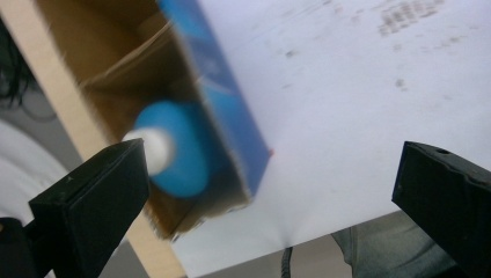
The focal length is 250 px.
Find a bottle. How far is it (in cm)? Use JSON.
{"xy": [184, 153], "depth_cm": 19.6}
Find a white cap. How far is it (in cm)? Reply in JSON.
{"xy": [159, 147], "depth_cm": 17.5}
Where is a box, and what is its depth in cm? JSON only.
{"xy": [141, 59], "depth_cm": 21.1}
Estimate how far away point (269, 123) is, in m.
0.352
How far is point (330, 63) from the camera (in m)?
0.325
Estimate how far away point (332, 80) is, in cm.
32.8
